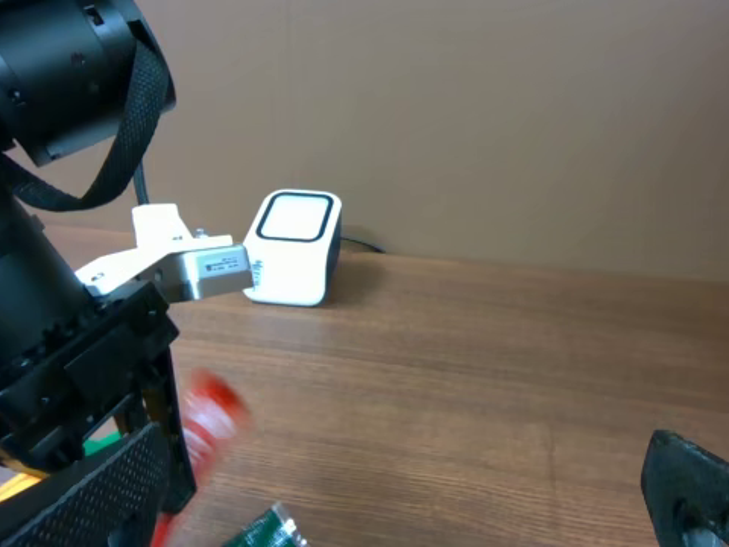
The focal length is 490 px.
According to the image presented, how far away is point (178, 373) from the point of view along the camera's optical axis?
0.422 meters

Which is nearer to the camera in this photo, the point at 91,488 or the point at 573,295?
the point at 91,488

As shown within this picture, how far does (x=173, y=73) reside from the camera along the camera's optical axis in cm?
60.0

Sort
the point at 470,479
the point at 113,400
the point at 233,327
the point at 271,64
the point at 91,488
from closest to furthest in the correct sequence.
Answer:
the point at 91,488 < the point at 113,400 < the point at 470,479 < the point at 233,327 < the point at 271,64

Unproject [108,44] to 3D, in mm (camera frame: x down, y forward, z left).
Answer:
(-75, 166, 83)

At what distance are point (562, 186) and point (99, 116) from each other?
0.507 metres

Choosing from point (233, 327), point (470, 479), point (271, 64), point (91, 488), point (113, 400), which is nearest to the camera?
point (91, 488)

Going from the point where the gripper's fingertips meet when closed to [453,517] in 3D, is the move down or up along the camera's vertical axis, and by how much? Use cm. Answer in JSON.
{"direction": "down", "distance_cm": 11.2}

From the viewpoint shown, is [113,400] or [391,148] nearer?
[113,400]

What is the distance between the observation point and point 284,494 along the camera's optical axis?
0.309 metres

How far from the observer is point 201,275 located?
0.763ft

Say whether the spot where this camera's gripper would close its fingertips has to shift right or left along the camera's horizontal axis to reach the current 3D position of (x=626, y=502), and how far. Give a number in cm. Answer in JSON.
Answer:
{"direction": "right", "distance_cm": 15.7}

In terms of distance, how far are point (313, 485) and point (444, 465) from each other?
0.283ft

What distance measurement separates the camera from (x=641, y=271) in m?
0.586

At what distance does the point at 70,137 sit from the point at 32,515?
14.4 cm

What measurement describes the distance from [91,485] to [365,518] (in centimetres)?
24.8

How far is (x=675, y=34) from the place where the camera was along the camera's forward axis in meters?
0.473

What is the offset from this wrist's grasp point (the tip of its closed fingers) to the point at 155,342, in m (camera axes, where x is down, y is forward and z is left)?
(-0.008, 0.102, 0.088)

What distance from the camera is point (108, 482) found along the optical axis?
8.0cm

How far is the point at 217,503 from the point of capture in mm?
304

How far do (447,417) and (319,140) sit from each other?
37.2 cm

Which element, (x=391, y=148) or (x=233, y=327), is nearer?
(x=233, y=327)

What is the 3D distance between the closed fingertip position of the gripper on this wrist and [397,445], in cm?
26.4

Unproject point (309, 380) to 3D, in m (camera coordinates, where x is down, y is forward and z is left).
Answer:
(0.088, 0.410, 0.044)

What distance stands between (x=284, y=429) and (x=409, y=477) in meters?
0.098

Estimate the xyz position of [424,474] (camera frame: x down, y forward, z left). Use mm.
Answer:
(132, 320, -40)

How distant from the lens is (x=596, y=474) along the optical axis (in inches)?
12.45
